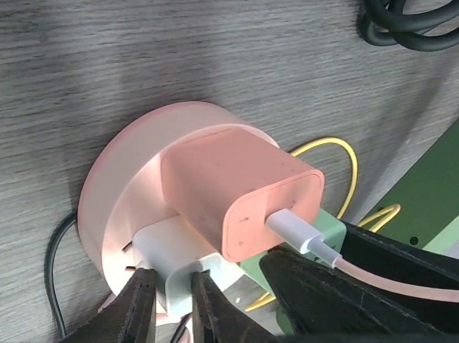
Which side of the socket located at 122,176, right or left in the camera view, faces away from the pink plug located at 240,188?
Left.
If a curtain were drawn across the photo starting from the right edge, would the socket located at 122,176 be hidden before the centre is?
No.
